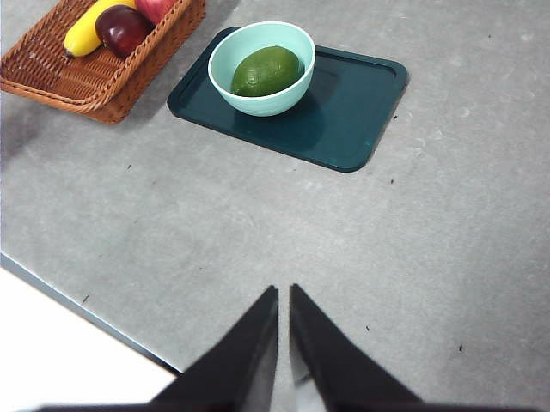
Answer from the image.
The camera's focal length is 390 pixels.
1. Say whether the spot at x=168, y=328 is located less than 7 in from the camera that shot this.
Nope
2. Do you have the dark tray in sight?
Yep
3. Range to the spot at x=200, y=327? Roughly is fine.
Roughly 14 in
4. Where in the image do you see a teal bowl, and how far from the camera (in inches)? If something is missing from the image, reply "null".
x=259, y=105, 16 in
